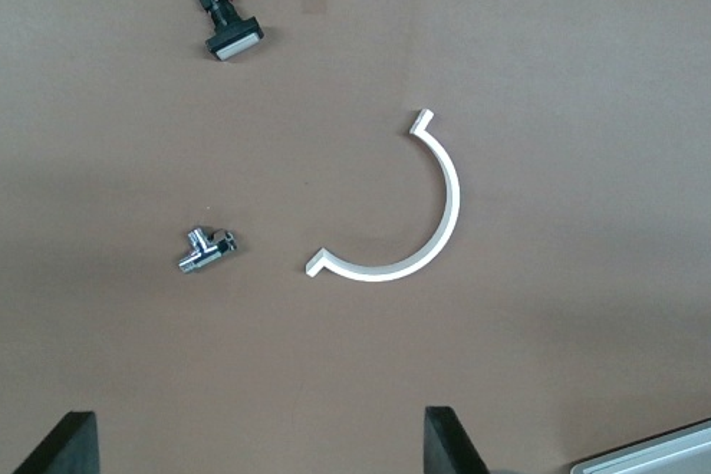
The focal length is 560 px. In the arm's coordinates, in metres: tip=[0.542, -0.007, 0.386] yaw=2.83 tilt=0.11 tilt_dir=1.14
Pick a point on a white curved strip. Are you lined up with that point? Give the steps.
White curved strip: at (366, 273)
Where the gripper would land: (293, 196)
Offset right in the picture: about 0.072 m
Offset up in the picture: about -0.076 m
Picture right, in the arm's axes = (cos(yaw), sin(yaw)) = (cos(2.83), sin(2.83)) = (-0.952, 0.307)
Picture up, in the arm's axes = (-sin(yaw), cos(yaw)) = (-0.307, -0.952)
Move = offset right * picture right + offset up * picture up = 0.072 * (-0.952, 0.307) + (-0.076) * (-0.307, -0.952) = (-0.045, 0.094) m
Goal = tip + move = (0.542, -0.007) + (-0.045, 0.094) = (0.497, 0.087) m
Length of the move = sqrt((-0.045)^2 + 0.094^2) = 0.104 m
Lined up (within 0.02 m)? 0.104 >= 0.02, so no
